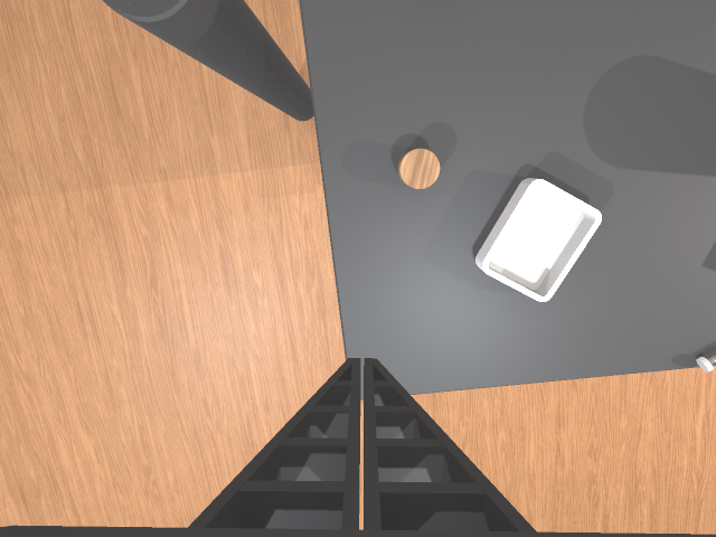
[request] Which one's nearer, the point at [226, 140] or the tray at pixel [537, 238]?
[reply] I'd say the tray at pixel [537, 238].
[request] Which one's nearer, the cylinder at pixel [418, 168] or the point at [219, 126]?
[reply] I'd say the cylinder at pixel [418, 168].
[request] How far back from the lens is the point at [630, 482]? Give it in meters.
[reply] Maybe 1.57 m.
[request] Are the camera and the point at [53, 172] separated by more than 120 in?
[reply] no
